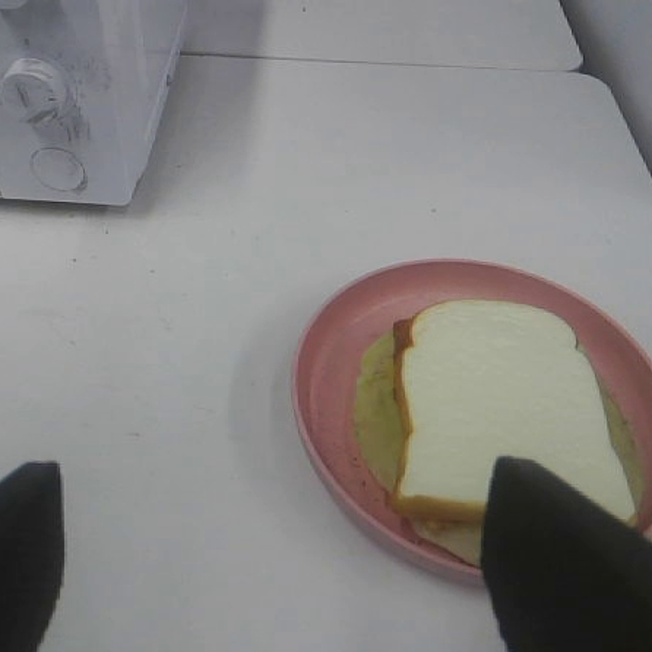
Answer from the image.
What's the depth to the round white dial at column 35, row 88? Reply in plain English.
About 43.9cm from the camera.

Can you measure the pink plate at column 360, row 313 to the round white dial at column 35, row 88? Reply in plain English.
23.9cm or so.

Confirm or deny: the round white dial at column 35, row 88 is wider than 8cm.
no

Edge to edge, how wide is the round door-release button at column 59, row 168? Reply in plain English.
Approximately 3.6cm.

